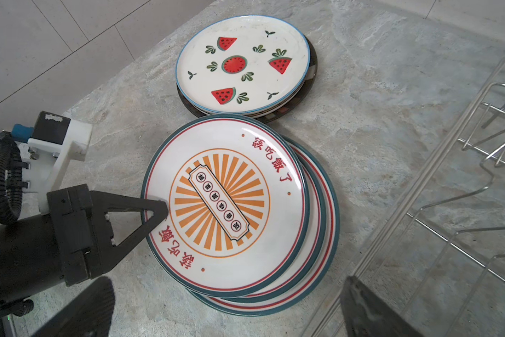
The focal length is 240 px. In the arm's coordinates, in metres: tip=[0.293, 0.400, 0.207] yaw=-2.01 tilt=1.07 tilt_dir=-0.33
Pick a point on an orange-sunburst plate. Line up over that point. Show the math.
Orange-sunburst plate: at (225, 202)
Where the gripper would land: (250, 310)
Offset right in the picture ≈ -0.020 m
Offset up in the picture ≈ 0.097 m
Picture right, in the arm's axes = (cos(yaw), sin(yaw)) = (cos(-2.01), sin(-2.01)) = (-0.425, -0.905)
Picture up, in the arm's axes = (-sin(yaw), cos(yaw)) = (0.905, -0.425)
Move = offset right × picture right + offset up × picture up = -0.020 × (-0.425, -0.905) + 0.097 × (0.905, -0.425) = (0.096, -0.023) m
Goal = tip + move = (0.293, 0.400) + (0.096, -0.023) = (0.389, 0.377) m
Distance to move = √(0.096² + (-0.023)²) = 0.099 m
Lined up to begin with (within 0.02 m)? 0.099 ≥ 0.02, so no
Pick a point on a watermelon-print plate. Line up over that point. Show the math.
Watermelon-print plate: at (242, 66)
Where the gripper would land: (250, 310)
Offset right in the picture ≈ 0.012 m (measured in the arm's xy plane; from this camera angle, the point appears left of the landing spot)
Offset up in the picture ≈ 0.307 m
Picture right, in the arm's axes = (cos(yaw), sin(yaw)) = (cos(-2.01), sin(-2.01)) = (-0.425, -0.905)
Picture up, in the arm's axes = (-sin(yaw), cos(yaw)) = (0.905, -0.425)
Move = offset right × picture right + offset up × picture up = 0.012 × (-0.425, -0.905) + 0.307 × (0.905, -0.425) = (0.273, -0.141) m
Goal = tip + move = (0.293, 0.400) + (0.273, -0.141) = (0.566, 0.259) m
Distance to move = √(0.273² + (-0.141)²) = 0.307 m
Lined up to begin with (within 0.02 m)? 0.307 ≥ 0.02, so no
